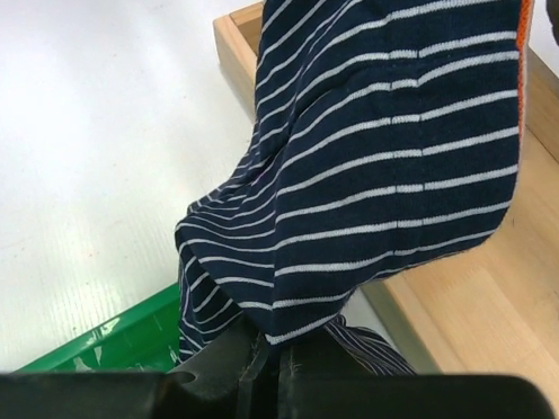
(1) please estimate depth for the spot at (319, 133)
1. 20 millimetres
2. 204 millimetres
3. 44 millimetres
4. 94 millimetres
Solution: 4
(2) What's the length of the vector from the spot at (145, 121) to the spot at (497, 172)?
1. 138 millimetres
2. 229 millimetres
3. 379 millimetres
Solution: 3
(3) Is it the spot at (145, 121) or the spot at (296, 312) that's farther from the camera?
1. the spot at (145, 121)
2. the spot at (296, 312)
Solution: 1
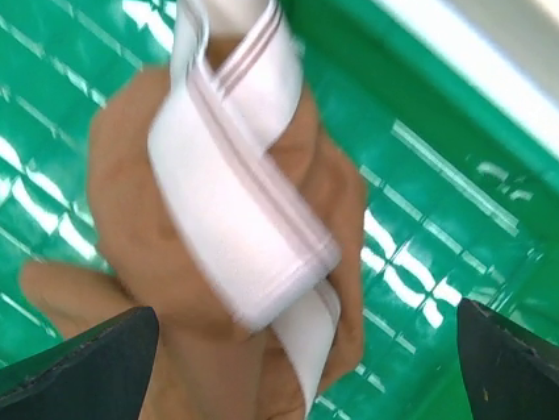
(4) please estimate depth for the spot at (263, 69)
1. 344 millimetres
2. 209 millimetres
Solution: 2
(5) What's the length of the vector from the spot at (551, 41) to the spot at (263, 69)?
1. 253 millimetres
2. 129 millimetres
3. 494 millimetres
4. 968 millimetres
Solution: 2
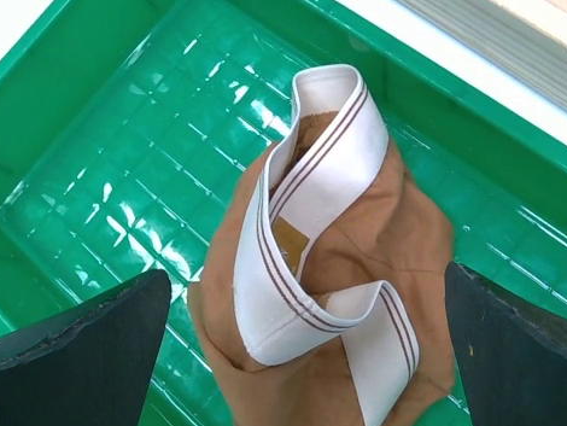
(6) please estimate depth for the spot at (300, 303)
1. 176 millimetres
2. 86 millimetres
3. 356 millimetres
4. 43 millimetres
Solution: 1
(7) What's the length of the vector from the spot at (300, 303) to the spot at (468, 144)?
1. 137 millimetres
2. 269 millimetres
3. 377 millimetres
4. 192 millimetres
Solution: 1
